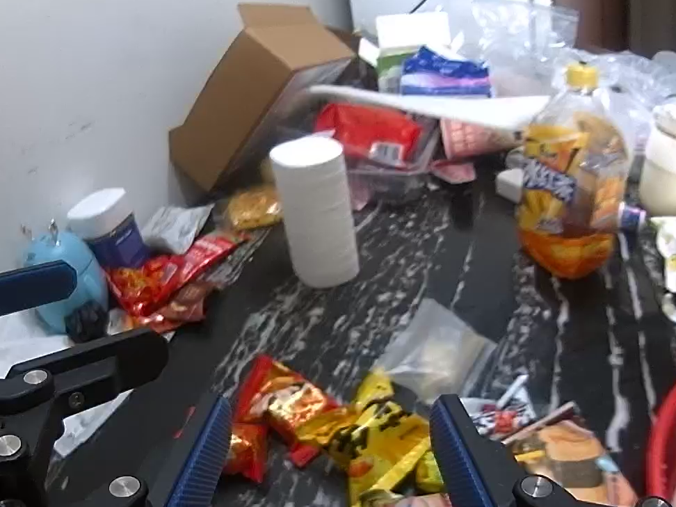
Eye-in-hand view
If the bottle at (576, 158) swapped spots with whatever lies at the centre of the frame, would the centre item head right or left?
Right
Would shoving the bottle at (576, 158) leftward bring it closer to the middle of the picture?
Yes
